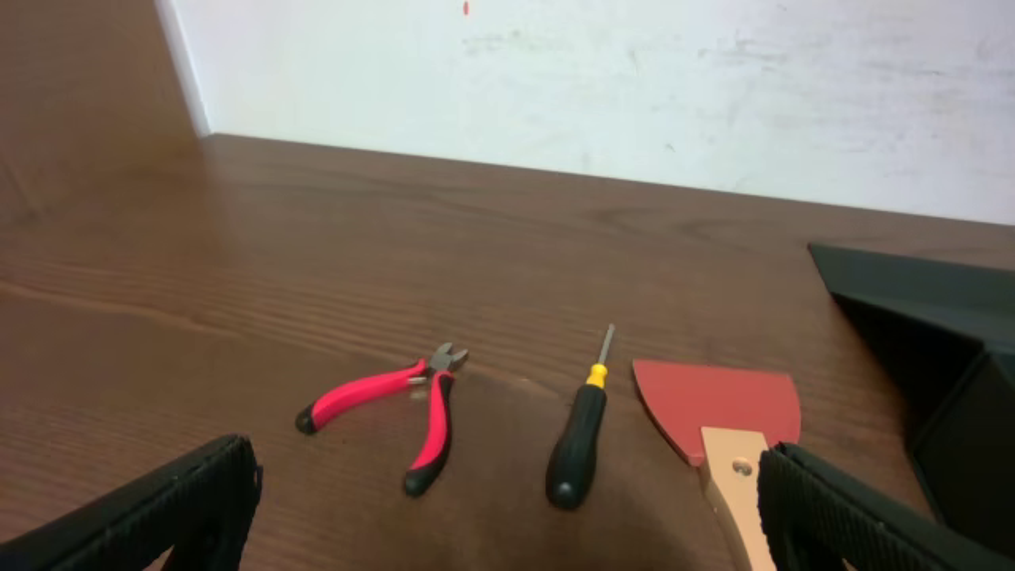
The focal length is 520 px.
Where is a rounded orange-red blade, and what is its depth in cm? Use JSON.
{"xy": [695, 395], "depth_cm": 30.6}
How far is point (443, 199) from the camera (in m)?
0.542
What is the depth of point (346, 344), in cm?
35.3
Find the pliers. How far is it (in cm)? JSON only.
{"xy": [435, 370], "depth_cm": 32.4}
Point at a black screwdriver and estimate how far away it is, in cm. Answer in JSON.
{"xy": [573, 460], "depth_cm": 26.3}
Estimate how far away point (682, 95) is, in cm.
52.5
